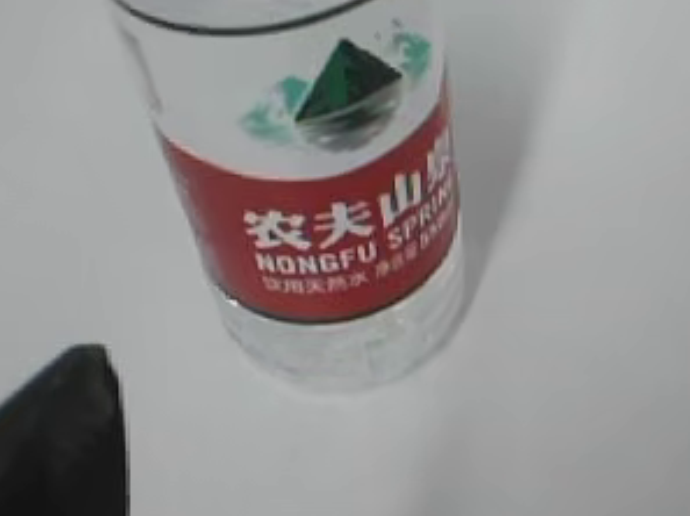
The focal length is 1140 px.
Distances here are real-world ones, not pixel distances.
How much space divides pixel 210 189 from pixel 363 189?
0.029 meters

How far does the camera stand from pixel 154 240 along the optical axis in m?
0.325

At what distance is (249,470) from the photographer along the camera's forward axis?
0.277 m

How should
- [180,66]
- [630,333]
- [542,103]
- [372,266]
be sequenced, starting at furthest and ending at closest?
[542,103] → [630,333] → [372,266] → [180,66]

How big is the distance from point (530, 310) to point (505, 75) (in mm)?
89

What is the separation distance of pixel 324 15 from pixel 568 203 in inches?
5.77

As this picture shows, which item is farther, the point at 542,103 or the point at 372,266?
the point at 542,103

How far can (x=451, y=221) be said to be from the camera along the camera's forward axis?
0.254 m

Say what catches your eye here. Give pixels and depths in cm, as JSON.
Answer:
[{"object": "bottle", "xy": [282, 22], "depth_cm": 18.3}]

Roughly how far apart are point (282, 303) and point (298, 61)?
0.237 feet

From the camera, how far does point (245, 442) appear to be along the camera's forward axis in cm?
28.1

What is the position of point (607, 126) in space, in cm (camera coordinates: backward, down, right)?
(-32.9, -3.9, 7.7)

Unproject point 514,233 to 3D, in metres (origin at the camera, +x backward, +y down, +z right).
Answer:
(-0.310, -0.007, 0.046)

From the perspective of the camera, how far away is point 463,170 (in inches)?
12.86

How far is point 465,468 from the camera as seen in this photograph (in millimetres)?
269

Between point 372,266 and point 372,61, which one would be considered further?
point 372,266

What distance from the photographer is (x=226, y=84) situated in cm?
18.8

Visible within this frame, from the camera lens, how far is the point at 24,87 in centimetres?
37.4
